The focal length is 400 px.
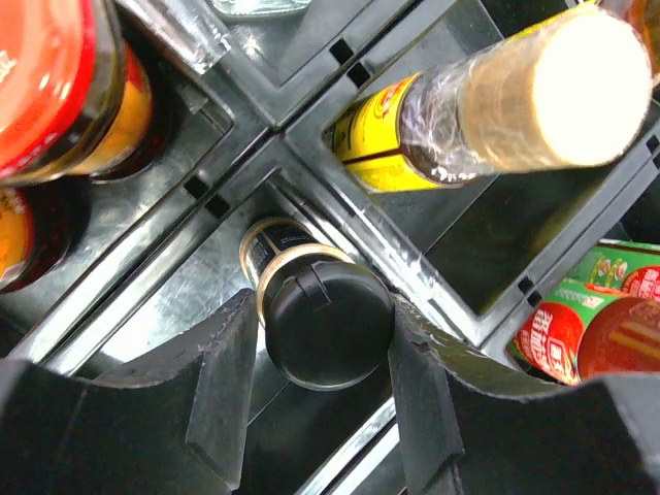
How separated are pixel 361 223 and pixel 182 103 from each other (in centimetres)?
11.5

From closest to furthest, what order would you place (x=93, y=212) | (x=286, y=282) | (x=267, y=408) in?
(x=286, y=282)
(x=93, y=212)
(x=267, y=408)

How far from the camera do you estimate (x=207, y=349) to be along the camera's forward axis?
0.296 ft

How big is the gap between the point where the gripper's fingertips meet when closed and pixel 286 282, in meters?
0.035

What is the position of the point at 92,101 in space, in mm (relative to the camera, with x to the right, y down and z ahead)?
(-52, -32, 86)

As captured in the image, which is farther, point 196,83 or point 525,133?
point 196,83

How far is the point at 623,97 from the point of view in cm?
7.8

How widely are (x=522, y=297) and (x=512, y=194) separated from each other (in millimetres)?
76

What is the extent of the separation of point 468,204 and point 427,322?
0.156m

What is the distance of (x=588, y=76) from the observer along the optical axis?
0.076m

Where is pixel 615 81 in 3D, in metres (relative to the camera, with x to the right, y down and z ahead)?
(0.055, -0.033, 0.077)

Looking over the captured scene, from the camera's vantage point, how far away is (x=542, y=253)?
0.173 m

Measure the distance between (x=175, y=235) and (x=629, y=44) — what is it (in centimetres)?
13.2

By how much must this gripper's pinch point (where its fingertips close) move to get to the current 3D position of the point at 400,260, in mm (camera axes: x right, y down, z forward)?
(29, -16, 7)

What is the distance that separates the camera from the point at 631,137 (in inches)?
3.17

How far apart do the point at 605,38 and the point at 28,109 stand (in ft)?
0.355

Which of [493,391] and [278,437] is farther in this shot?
[278,437]

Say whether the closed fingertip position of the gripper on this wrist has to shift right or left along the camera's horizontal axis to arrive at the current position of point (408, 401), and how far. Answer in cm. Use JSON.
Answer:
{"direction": "right", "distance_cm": 2.5}

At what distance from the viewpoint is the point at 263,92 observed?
0.435 ft

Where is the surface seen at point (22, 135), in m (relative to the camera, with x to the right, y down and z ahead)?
(-0.058, -0.022, 0.074)

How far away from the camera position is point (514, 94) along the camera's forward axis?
0.079 meters

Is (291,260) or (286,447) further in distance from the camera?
(286,447)

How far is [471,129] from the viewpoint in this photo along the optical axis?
0.095m

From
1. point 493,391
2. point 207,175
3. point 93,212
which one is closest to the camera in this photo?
point 493,391

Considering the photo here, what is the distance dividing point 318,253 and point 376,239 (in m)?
0.029

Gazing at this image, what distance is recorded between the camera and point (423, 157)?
0.118m

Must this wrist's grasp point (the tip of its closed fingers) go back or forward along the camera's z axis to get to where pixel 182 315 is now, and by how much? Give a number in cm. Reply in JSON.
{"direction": "forward", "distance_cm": 7.0}
